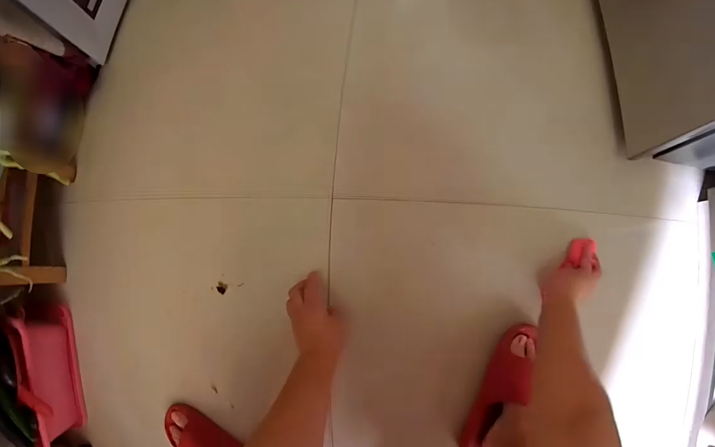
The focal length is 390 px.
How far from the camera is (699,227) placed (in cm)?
58.6

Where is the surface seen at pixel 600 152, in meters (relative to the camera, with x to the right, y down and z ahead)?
(0.441, -0.141, 0.616)

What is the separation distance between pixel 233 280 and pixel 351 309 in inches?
8.48

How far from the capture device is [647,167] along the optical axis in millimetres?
594

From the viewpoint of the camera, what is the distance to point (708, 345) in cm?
49.3

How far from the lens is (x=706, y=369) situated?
0.484 metres

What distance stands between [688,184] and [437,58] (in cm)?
58.1

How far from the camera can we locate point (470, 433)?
22.26 inches

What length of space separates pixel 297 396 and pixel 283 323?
206 mm

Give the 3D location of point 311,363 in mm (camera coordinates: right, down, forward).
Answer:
(-66, 182, 490)

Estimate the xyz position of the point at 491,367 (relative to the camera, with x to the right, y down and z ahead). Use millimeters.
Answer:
(212, 235, 578)

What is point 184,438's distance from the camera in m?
0.592

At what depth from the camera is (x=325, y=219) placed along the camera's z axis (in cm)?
67.1

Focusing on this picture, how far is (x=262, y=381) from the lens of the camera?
63.6 cm

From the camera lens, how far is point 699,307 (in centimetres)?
57.5

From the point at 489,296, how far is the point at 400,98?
0.396 meters
